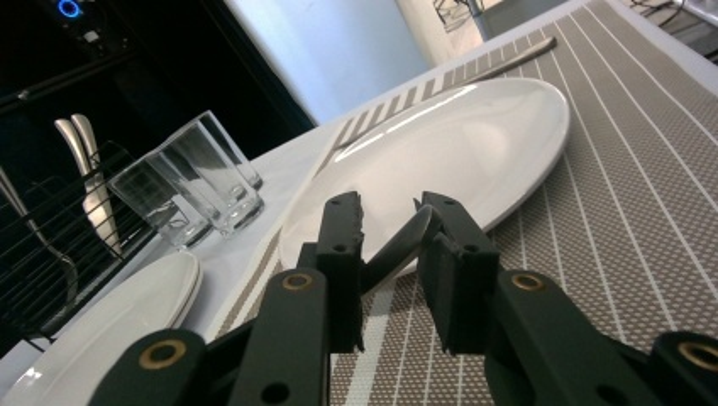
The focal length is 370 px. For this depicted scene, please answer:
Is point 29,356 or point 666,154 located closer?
point 666,154

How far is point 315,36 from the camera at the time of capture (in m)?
1.823

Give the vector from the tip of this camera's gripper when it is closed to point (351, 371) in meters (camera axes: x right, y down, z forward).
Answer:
(-0.011, 0.065, 0.046)

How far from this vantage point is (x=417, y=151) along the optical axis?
0.284 m

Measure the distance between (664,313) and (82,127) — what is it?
63.6 cm

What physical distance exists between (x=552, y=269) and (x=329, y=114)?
6.665 feet

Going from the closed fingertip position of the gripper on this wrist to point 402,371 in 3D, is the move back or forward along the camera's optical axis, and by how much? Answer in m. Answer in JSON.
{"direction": "forward", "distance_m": 0.032}

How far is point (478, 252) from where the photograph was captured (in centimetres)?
7.4

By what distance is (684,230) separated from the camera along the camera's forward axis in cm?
12.6

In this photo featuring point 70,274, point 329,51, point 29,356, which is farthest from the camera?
point 329,51

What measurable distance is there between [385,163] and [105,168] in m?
0.356

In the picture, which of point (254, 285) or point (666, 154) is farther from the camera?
point (254, 285)

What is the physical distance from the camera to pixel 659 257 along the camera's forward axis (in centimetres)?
12.3

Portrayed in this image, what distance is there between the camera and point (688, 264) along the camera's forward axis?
11.7 centimetres

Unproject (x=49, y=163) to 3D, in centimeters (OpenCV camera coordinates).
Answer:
(-98.6, -12.7, 117.0)

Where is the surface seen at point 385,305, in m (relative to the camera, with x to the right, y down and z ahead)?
(0.014, 0.050, 0.178)

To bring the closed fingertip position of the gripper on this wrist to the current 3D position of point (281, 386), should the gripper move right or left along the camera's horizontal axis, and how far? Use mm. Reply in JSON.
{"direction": "left", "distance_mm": 19}

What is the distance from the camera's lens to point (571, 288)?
0.434 feet

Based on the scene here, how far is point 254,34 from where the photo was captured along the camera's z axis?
192.0cm

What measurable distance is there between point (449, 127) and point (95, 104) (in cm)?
152.1

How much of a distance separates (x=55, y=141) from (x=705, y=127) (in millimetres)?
1554

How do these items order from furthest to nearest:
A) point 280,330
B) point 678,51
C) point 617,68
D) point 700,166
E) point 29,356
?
1. point 29,356
2. point 617,68
3. point 678,51
4. point 700,166
5. point 280,330

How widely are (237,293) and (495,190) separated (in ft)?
0.639

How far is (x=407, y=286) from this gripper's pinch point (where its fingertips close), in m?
0.076

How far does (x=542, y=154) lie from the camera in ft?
0.567

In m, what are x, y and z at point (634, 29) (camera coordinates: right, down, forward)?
(0.195, -0.122, 0.256)
